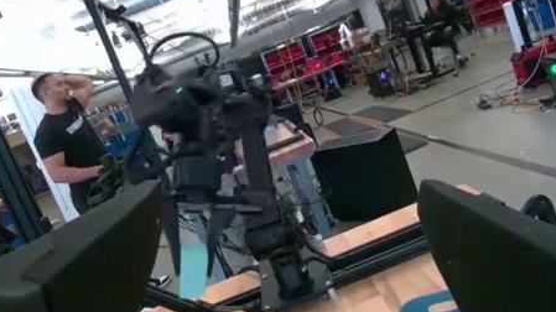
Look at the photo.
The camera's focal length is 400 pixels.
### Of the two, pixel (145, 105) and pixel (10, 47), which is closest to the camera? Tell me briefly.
Pixel (145, 105) is closer to the camera.

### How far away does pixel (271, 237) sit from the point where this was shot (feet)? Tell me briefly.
Somewhere near 2.2 ft.

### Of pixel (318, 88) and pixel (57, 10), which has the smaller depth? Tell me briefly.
Looks like pixel (57, 10).

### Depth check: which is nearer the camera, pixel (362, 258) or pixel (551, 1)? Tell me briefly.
The closer one is pixel (362, 258).

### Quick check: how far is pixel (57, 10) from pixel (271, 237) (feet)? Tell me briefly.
About 15.1 ft.

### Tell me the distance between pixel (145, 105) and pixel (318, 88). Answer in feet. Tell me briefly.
That's roughly 17.5 ft.

